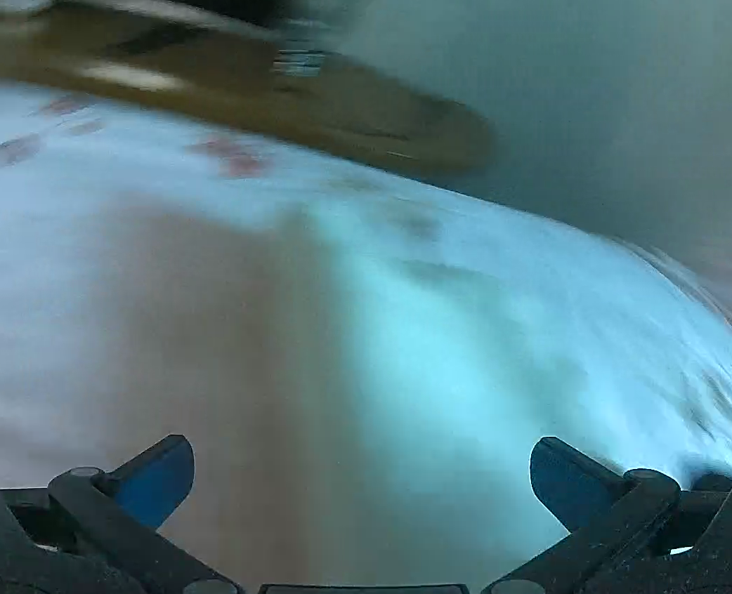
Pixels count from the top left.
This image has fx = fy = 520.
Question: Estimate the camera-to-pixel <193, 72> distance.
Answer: 70 centimetres

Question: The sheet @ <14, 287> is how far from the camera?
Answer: 21 centimetres

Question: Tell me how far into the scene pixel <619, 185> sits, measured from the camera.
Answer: 133 centimetres

